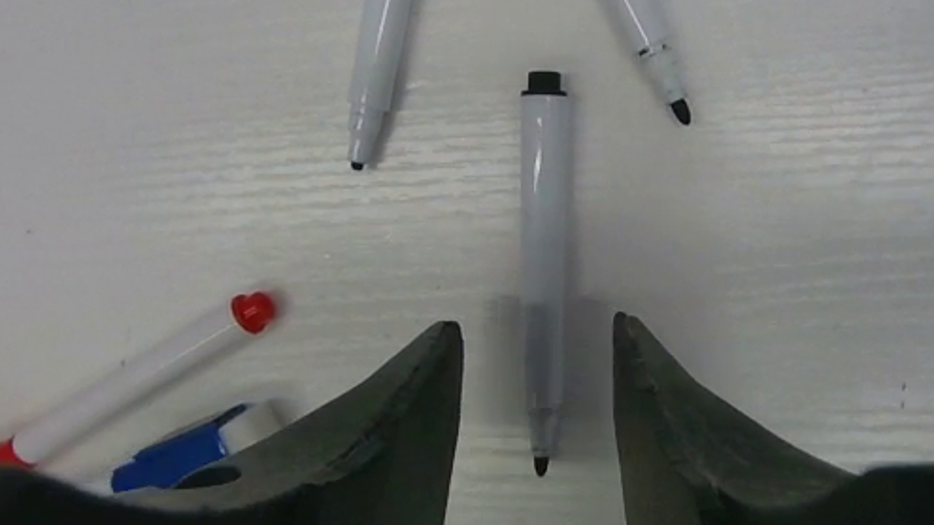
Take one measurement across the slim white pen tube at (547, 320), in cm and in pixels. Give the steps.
Physical size ≈ 8.7 cm
Edge pixels: (547, 72), (547, 469)
Size in the image = 469 - 72 = 397 px
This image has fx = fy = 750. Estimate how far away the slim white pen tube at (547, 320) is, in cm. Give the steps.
Distance from the camera = focal length × physical size / size in the image = 750 × 8.7 / 397 = 16.4 cm
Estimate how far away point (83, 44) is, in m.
0.17
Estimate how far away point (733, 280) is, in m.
0.16
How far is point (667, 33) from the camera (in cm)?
15.4
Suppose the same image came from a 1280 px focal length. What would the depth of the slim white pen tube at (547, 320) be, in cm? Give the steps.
Distance from the camera = focal length × physical size / size in the image = 1280 × 8.7 / 397 = 28.1 cm
